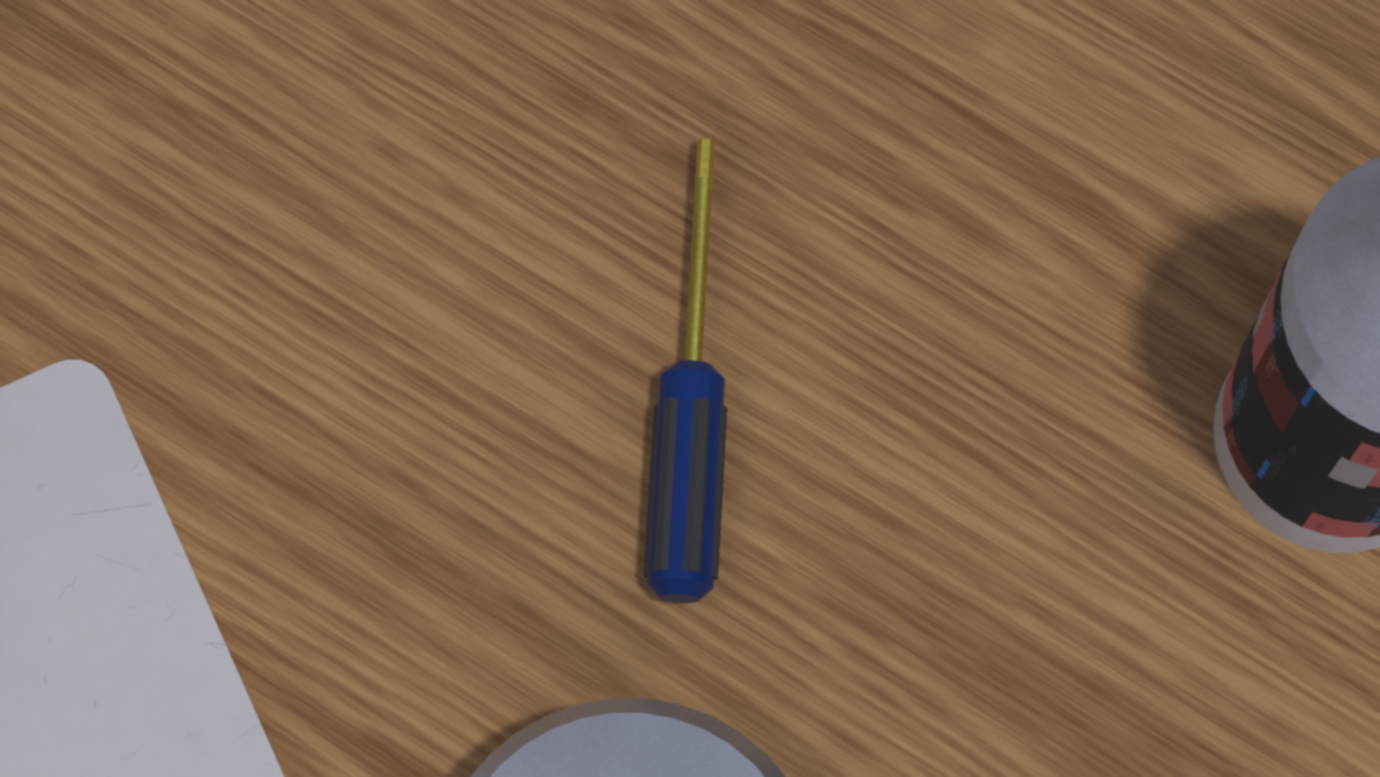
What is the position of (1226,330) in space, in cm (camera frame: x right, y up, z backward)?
(12.6, 1.4, -73.5)

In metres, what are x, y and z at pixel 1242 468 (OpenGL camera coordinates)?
(0.125, -0.018, -0.707)

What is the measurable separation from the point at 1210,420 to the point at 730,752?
14.4 cm

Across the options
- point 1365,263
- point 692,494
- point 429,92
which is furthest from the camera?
point 429,92

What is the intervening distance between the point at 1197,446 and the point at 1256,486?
0.086 feet

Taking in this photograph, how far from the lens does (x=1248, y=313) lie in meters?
0.737

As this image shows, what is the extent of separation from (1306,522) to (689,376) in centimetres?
14.3

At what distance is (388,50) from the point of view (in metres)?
0.759

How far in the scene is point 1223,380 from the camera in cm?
73.2

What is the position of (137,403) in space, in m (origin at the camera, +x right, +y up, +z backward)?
(-0.130, -0.004, -0.735)

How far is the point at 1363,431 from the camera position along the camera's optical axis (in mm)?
631

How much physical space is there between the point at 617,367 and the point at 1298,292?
0.593 feet

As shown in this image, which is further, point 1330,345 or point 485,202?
point 485,202

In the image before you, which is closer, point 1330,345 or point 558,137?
point 1330,345

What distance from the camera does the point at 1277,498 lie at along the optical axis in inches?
27.52

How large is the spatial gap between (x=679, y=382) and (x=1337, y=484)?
5.94 inches

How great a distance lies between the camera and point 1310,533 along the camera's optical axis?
70.9cm

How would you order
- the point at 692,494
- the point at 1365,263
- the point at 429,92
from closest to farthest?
the point at 1365,263 < the point at 692,494 < the point at 429,92

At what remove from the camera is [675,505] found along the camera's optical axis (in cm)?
71.0

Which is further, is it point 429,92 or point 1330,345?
point 429,92

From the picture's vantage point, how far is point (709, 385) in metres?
0.719

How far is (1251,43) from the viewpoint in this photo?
75.6cm

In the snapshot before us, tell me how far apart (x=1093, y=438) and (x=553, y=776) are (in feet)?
0.503
